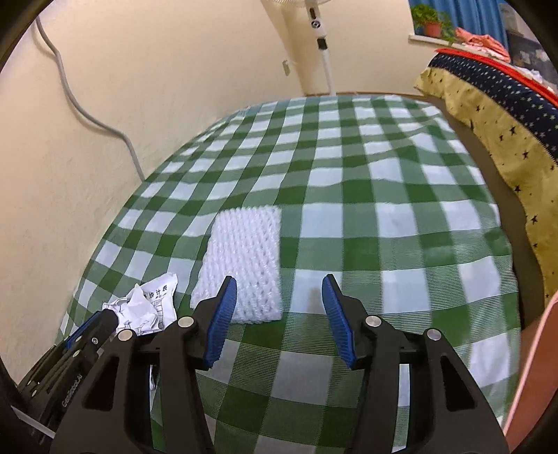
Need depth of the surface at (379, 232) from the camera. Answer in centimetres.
14.6 cm.
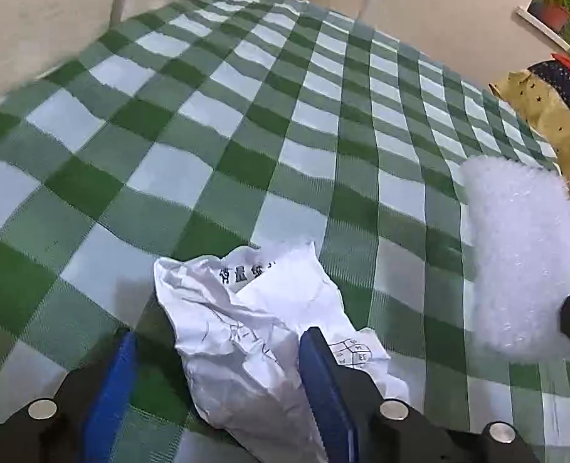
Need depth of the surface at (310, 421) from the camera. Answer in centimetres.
10.7 cm.
